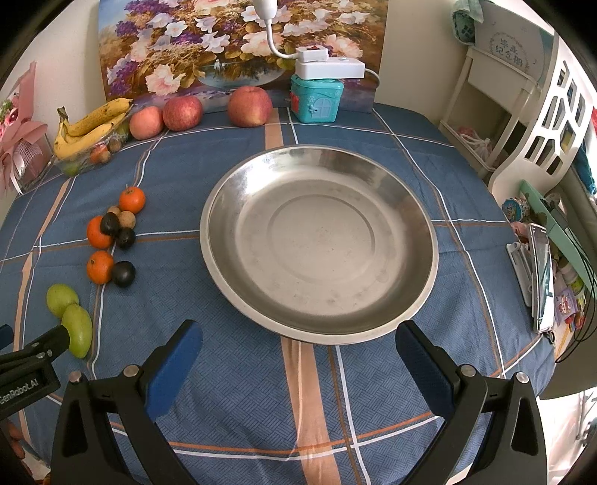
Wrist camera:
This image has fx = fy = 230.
The camera is separated from the teal box at (316, 98) by 0.315m.
From the lens, the surface at (221, 271) is about 0.174m away.
Relative to the camera, the empty steel plate at (373, 317) sits at a depth of 0.180m.
Seen from the camera, of the surface at (233, 85) and the surface at (482, 243) the further one is the surface at (233, 85).
The scene depth at the surface at (265, 167) is 0.254m.
Out of the surface at (458, 94) and the surface at (445, 330), closest to the camera is the surface at (445, 330).
Measured in 3D, the distance from the empty steel plate at (373, 317) to the teal box at (316, 98) is 0.344m.
Measured from the camera, the surface at (453, 353) is 0.174m away.
